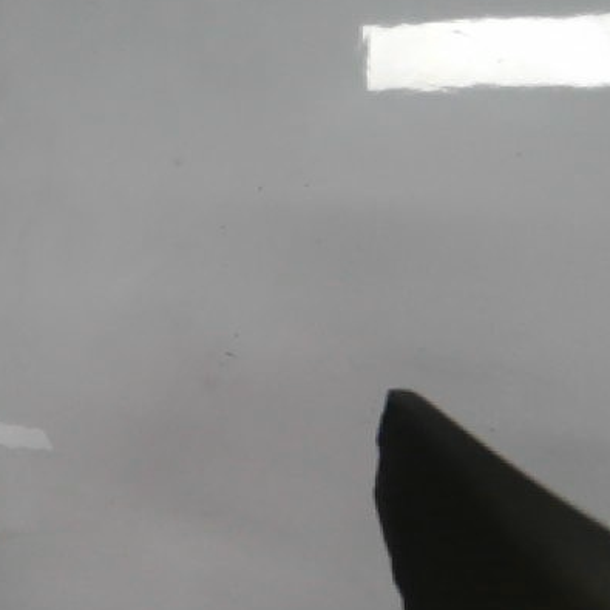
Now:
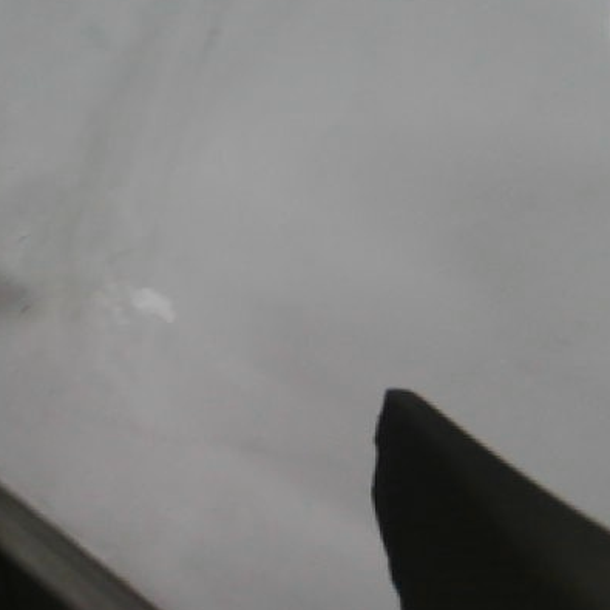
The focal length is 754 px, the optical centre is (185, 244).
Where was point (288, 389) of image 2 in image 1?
[37, 471]
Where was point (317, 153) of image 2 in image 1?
[21, 252]
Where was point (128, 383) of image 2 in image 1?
out of view
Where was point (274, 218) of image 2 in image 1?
out of view
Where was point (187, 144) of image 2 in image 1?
out of view
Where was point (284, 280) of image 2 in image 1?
[15, 371]
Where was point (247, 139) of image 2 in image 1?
out of view
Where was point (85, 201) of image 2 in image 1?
out of view
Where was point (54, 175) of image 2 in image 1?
out of view
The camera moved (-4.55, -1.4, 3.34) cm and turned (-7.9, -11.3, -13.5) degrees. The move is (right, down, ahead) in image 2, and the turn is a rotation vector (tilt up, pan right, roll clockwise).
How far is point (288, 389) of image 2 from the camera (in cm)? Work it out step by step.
Same point in image 1: (37, 471)
Lens distortion: small
Without the rotation = (37, 471) rotated by (7.9, 11.3, 13.5) degrees = (154, 337)
Disparity in x = 154 - 288 = -134 px
Pixels from centre = 154 - 185 = -31 px
Depth = (focal length × move right - pixels from centre × move ahead) / disparity = (754 × (-4.55) - (-31) × 3.34) / (-134) = (-3430.7 - (-103.54)) / (-134) = -3327.16 / (-134) = 24.8 cm
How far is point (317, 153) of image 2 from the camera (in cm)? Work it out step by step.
Same point in image 1: (21, 252)
Lens distortion: small
Without the rotation = (21, 252) rotated by (7.9, 11.3, 13.5) degrees = (185, 128)
Disparity in x = 185 - 317 = -132 px
Pixels from centre = 185 - 185 = 0 px
Depth = (focal length × move right - pixels from centre × move ahead) / disparity = (754 × (-4.55) - 0 × 3.34) / (-132) = (-3430.7 - 0) / (-132) = -3430.7 / (-132) = 26.0 cm
